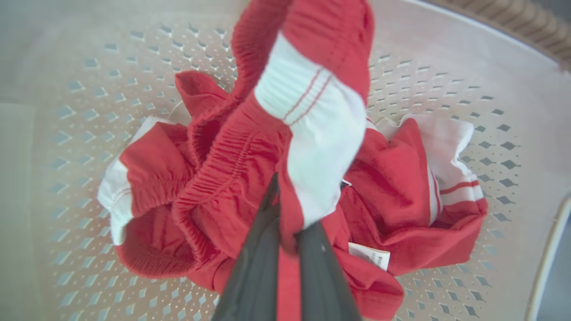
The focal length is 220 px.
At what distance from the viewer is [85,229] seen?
0.128 m

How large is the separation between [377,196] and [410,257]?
47 millimetres

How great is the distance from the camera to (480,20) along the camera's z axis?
0.112 meters

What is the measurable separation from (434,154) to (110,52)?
8.88 inches

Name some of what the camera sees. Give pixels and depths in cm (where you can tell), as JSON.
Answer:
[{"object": "basket", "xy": [80, 88], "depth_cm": 11.7}, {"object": "red-and-white clothing", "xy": [213, 191]}]

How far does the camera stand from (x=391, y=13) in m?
0.119

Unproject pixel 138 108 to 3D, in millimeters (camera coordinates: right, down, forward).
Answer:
(-116, -49, 166)

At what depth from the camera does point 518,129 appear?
0.447 feet

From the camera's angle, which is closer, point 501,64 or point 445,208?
point 501,64

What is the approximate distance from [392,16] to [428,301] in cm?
21.2

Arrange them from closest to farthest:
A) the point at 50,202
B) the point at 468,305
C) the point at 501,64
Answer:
the point at 50,202 < the point at 501,64 < the point at 468,305

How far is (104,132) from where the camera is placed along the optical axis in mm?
145

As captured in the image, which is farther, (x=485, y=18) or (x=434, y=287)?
(x=434, y=287)

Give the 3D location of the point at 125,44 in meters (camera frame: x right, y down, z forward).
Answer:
(-0.096, -0.075, 0.124)

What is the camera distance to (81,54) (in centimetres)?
10.7

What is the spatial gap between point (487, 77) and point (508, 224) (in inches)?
3.97

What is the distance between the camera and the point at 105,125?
0.143 meters

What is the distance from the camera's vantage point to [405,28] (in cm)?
12.9
